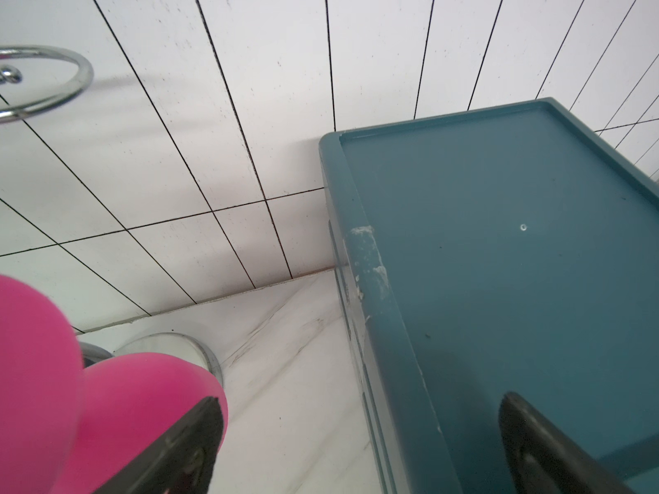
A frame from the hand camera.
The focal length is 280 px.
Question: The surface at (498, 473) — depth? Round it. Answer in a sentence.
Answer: The depth of the surface at (498, 473) is 8 cm.

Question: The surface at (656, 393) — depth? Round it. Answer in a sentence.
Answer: The depth of the surface at (656, 393) is 9 cm.

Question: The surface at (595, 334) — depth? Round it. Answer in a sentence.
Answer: The depth of the surface at (595, 334) is 10 cm.

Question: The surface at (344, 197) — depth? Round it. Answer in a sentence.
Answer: The depth of the surface at (344, 197) is 15 cm.

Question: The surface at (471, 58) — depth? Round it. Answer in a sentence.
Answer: The depth of the surface at (471, 58) is 23 cm.

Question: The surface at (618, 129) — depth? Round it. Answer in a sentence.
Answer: The depth of the surface at (618, 129) is 32 cm.

